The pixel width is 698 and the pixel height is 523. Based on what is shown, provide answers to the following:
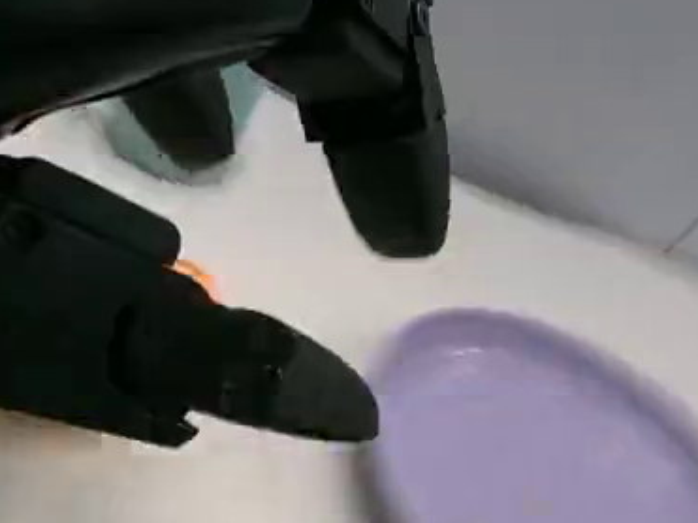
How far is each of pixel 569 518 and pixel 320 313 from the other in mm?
138

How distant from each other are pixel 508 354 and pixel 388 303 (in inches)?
2.53

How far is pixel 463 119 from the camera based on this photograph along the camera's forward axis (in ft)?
1.798

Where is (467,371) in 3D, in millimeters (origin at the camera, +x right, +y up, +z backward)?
(55, -52, -355)

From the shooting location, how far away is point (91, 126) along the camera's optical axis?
0.381 meters

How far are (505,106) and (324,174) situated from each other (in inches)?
6.50

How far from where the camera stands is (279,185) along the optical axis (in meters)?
0.419

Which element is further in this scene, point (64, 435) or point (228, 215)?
point (228, 215)

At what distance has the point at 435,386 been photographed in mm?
336

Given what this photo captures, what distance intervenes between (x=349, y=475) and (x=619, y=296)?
29.2cm

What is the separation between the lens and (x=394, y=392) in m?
0.311

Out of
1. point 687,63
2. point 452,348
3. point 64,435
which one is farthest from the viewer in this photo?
point 687,63

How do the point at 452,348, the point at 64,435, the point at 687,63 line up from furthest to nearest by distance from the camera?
the point at 687,63, the point at 452,348, the point at 64,435

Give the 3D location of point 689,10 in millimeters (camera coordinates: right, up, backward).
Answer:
(224, 166, -484)

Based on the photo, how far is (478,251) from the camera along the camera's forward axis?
466mm

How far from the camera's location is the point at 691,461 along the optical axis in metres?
0.357

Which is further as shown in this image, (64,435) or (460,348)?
(460,348)

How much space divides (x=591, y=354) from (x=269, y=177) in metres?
0.196

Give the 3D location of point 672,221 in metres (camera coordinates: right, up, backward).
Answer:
(0.244, 0.031, -0.567)

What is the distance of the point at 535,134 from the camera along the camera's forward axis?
54.6 centimetres

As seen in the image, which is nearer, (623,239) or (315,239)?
(315,239)

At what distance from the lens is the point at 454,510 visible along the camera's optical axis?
0.951 feet

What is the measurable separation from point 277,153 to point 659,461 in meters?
0.262
